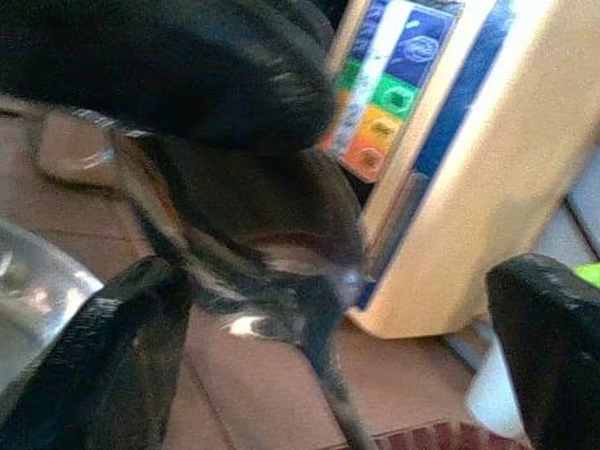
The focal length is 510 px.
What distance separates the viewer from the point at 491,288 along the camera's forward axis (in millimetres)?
99

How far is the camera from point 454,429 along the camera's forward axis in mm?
283

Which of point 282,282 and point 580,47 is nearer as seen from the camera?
point 282,282

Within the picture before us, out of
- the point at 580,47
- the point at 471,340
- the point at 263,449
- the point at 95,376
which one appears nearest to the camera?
the point at 95,376

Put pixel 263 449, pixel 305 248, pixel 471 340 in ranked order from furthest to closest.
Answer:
pixel 471 340, pixel 263 449, pixel 305 248

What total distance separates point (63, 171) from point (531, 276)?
12.52 inches

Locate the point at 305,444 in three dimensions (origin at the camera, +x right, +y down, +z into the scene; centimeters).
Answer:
(0.2, 10.0, 22.5)

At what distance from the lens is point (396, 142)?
285 mm

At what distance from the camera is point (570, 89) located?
26.6 cm

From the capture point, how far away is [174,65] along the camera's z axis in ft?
0.224

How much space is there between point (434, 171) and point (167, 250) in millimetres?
199

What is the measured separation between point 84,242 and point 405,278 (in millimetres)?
191

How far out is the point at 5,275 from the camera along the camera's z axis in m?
0.219

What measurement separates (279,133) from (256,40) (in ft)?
0.048

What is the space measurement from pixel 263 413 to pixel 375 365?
3.76 inches

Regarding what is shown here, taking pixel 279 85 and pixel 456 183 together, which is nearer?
pixel 279 85

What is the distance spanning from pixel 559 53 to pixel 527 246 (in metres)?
0.148

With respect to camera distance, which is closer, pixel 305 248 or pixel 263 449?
pixel 305 248

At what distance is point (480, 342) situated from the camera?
1.222ft

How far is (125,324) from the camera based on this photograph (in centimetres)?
6.9

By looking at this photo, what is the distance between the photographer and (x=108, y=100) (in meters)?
0.071

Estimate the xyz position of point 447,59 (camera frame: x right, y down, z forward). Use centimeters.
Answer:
(7.8, -8.7, 26.6)

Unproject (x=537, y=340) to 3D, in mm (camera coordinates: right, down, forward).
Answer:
(39, 19, 80)
